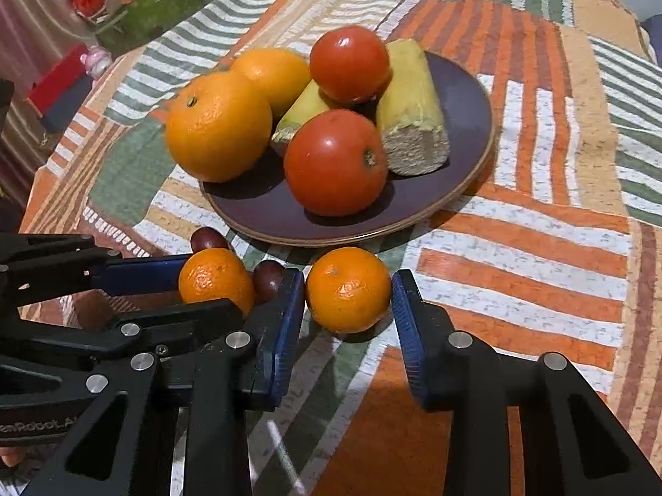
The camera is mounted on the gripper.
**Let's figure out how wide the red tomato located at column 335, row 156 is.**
1.8 inches or so.

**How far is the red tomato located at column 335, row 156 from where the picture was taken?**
Looks like 5.3 inches.

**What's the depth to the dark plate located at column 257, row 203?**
Approximately 7.2 inches.

